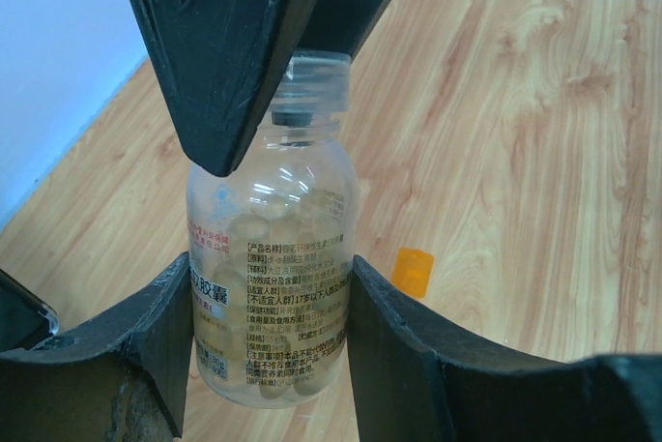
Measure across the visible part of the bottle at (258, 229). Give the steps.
Actual span ≈ 4.5 cm
Edge pixels: (188, 229), (354, 229)
Span in pixels = 354 - 188 = 166 px
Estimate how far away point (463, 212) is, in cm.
39.5
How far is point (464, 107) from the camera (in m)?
0.463
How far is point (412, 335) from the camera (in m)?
0.082
